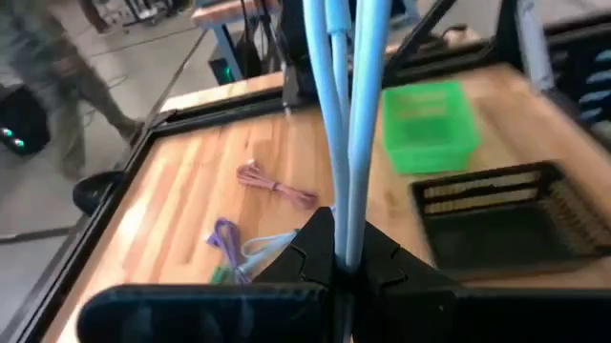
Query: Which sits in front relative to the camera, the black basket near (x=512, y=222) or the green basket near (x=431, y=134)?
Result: The black basket.
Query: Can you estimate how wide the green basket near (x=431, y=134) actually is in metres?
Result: 0.122 meters.
